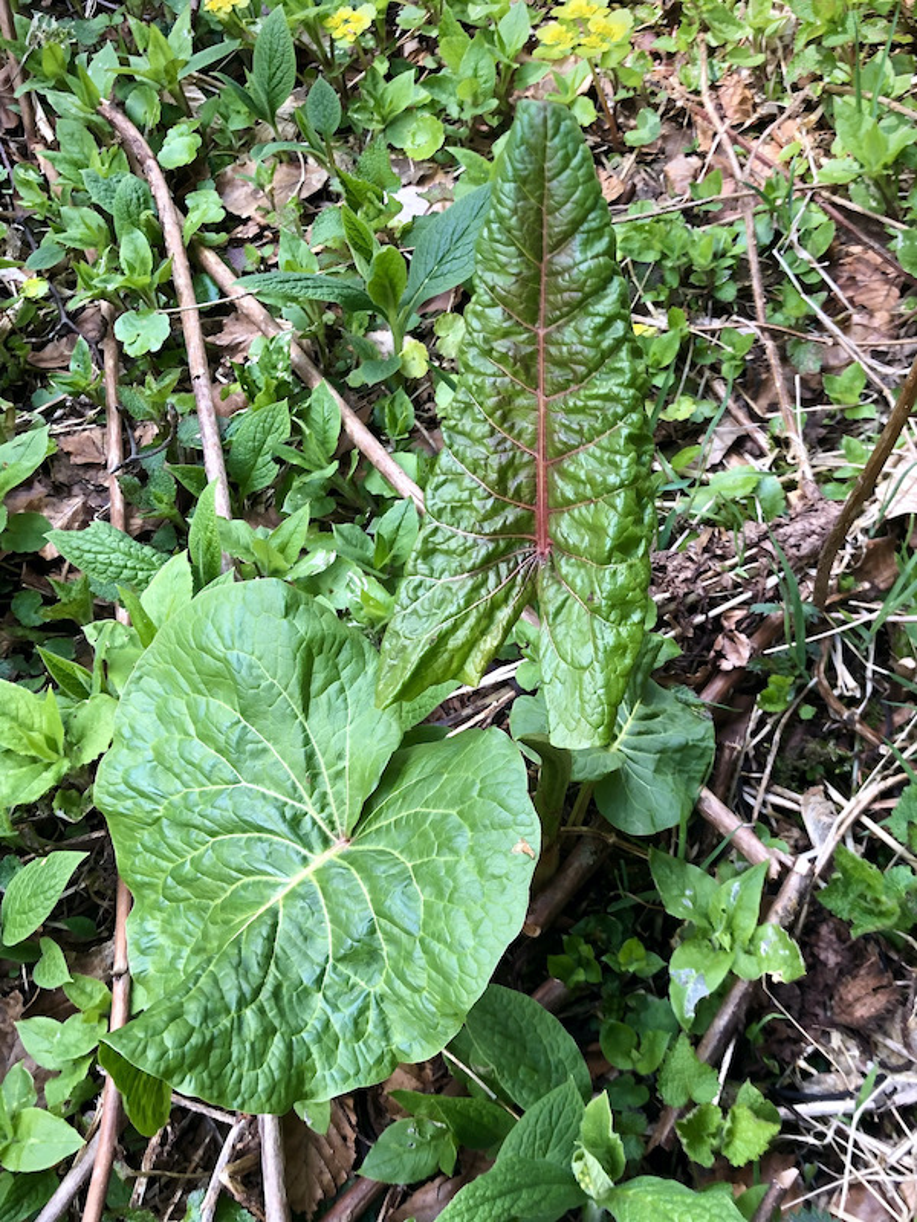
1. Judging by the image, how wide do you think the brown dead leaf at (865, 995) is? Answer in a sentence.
I'd put it at 25 millimeters.
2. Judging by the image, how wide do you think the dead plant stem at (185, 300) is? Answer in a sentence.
I'd put it at 8 millimeters.
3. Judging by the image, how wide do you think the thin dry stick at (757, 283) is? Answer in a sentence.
I'd put it at 4 millimeters.
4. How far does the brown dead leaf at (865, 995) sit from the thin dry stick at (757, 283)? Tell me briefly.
Roughly 324 millimeters.
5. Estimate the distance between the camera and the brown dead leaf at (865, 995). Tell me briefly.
417 millimeters from the camera.
